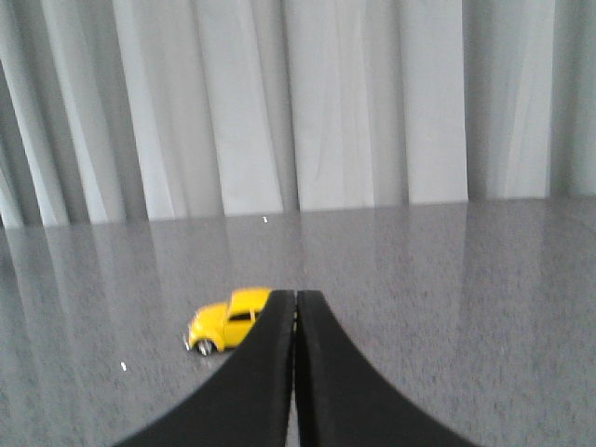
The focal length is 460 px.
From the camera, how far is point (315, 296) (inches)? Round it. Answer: About 4 in.
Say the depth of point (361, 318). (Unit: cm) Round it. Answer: About 43 cm.
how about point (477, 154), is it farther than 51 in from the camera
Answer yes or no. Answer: No.
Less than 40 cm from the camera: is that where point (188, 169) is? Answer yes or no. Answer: No.
